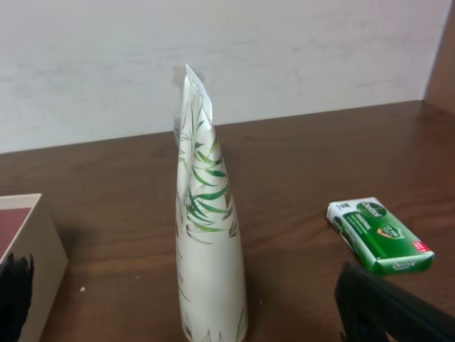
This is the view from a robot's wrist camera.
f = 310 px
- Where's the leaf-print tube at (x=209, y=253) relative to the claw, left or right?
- Right.
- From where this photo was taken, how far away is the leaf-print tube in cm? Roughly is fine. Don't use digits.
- Eighteen centimetres.
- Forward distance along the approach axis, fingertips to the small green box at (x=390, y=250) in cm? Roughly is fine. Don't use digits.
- Fifteen centimetres.
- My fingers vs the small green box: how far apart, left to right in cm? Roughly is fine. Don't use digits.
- Right eighteen centimetres.
